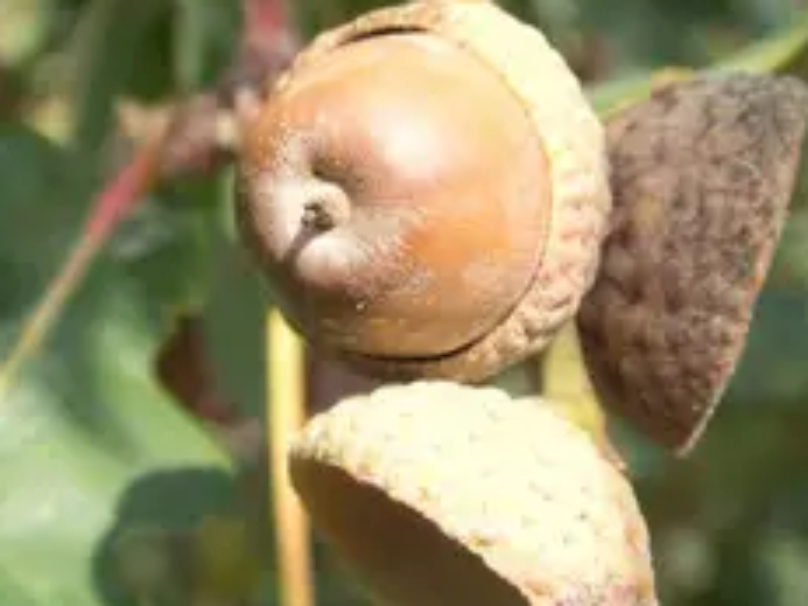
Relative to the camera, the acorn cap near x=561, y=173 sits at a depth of 13.3 cm.
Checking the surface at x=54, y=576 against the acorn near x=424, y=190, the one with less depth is the acorn near x=424, y=190.
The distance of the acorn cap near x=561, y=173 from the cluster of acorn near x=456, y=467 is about 1.6 cm.
